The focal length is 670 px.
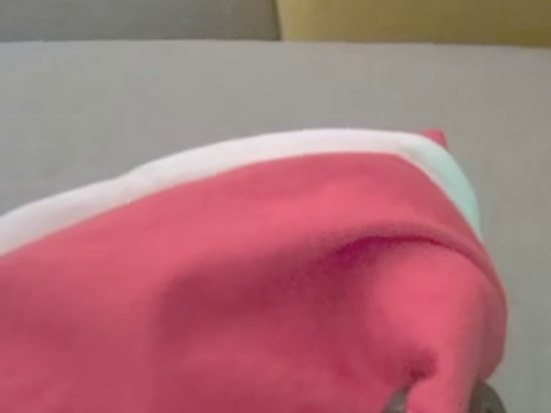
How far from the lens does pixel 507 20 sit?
1.567 ft

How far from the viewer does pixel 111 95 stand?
1.100 feet

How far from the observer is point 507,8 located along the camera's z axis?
0.47 metres

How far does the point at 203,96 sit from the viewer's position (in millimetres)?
336

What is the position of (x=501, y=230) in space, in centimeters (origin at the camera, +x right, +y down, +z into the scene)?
(8.8, 0.8, 25.7)

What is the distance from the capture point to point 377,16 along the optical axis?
0.48 meters

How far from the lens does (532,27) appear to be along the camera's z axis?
48.0 cm

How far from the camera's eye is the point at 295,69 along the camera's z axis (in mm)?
361

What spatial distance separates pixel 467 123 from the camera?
0.32 m

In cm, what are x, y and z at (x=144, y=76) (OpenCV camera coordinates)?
(-5.8, -5.8, 35.1)

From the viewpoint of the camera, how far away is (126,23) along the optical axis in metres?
0.54

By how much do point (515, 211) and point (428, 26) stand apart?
25.0cm

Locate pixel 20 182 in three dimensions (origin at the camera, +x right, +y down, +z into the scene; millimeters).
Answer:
(-92, -7, 281)
